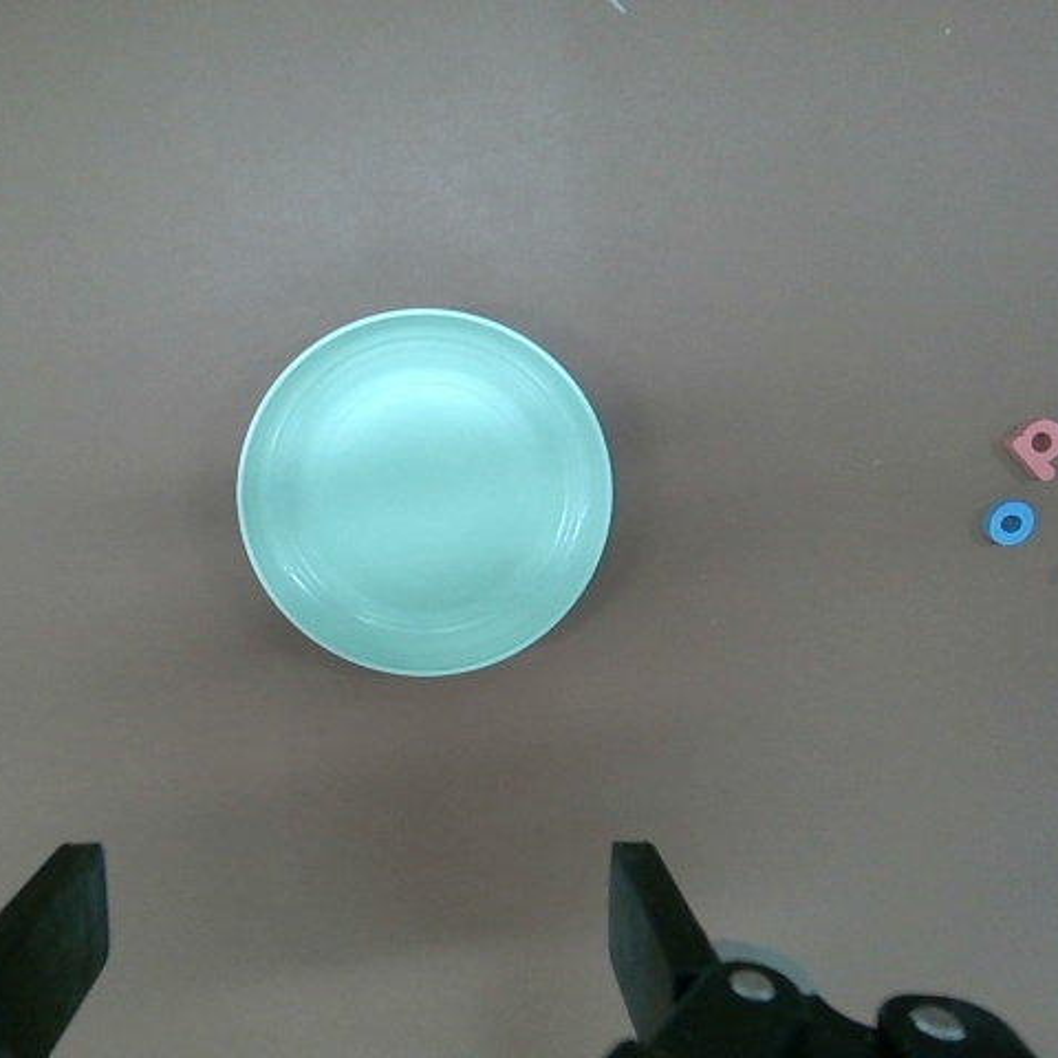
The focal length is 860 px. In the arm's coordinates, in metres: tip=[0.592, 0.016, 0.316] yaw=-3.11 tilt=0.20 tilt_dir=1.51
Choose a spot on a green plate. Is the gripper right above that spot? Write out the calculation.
Green plate: pixel (424, 483)
Where the gripper would land: (405, 489)
Error right in the picture ≈ 0.010 m
Error up in the picture ≈ 0.003 m
Picture right, in the arm's axes = (cos(yaw), sin(yaw)) = (cos(-3.11), sin(-3.11)) = (-1.000, -0.032)
Picture up, in the arm's axes = (-sin(yaw), cos(yaw)) = (0.032, -1.000)
Move = error right * picture right + error up * picture up = 0.010 * (-1.000, -0.032) + 0.003 * (0.032, -1.000) = (-0.010, -0.003) m
Goal = tip + move = (0.592, 0.016) + (-0.010, -0.003) = (0.582, 0.013) m
Length of the move = sqrt((-0.010)^2 + (-0.003)^2) = 0.010 m
Lined up (within 0.02 m)? 0.010 < 0.02, so yes
